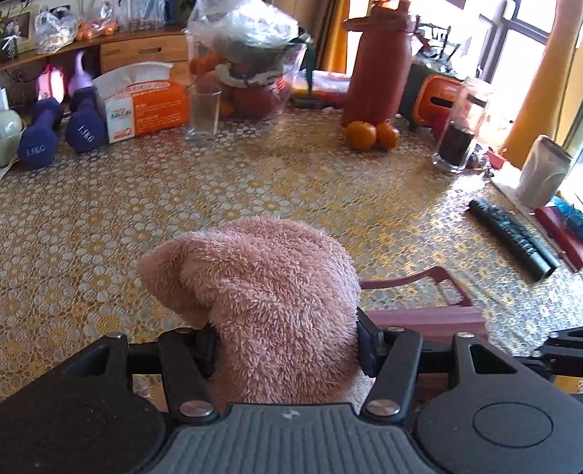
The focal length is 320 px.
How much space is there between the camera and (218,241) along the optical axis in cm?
12.0

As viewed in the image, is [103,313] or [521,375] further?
[103,313]

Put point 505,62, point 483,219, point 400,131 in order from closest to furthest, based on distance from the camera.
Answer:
point 483,219 < point 400,131 < point 505,62

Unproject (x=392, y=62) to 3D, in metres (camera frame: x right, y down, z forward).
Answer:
(0.171, -0.294, 0.463)

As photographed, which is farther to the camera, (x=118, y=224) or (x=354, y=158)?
(x=354, y=158)

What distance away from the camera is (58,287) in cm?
23.0

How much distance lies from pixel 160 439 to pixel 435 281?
0.323 m

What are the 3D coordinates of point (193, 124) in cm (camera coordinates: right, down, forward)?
(-14.2, -16.3, 42.8)

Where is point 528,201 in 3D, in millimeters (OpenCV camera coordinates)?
(447, -67, 477)

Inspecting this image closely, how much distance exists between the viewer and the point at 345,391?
0.102 m

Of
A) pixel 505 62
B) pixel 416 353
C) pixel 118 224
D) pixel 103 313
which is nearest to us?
pixel 416 353

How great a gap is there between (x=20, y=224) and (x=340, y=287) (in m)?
0.366

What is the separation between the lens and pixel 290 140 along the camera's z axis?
49.4 centimetres

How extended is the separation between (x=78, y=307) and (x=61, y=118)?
0.404 metres

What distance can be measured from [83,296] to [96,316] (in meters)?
0.025

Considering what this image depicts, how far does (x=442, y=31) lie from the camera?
1.695 metres

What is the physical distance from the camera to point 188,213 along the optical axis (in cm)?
33.0

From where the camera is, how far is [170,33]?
4.139 feet

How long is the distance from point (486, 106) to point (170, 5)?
5.576ft

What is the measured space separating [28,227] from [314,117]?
512 millimetres

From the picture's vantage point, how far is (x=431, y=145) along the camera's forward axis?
0.599 meters

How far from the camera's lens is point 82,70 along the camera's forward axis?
116.8 centimetres

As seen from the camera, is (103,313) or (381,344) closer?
(381,344)
